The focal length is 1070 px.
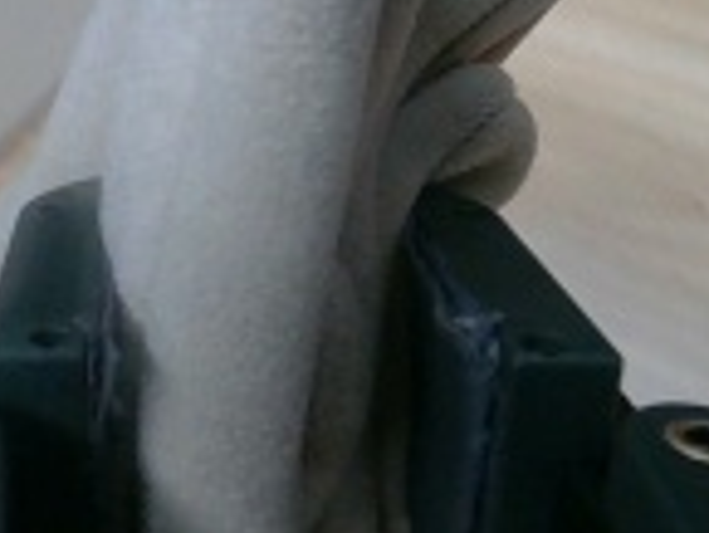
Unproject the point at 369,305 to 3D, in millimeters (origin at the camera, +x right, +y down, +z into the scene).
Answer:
(1, 3, 91)

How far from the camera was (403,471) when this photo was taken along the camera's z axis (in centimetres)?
9.3

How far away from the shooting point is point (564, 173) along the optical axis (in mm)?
295

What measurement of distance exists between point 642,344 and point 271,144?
202 mm

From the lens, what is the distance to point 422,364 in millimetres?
90

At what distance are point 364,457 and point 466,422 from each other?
0.051ft

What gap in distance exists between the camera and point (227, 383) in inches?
3.00

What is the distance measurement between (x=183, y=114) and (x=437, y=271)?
25 mm

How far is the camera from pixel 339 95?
7.7 cm

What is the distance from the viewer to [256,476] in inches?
3.05

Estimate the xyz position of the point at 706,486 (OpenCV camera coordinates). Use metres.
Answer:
(0.021, 0.013, 0.070)

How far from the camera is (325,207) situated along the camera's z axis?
0.256 ft

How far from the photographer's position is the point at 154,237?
0.078m

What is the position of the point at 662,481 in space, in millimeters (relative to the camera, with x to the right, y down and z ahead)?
(18, 13, 70)

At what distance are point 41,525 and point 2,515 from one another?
0.047ft

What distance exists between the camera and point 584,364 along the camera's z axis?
0.249ft
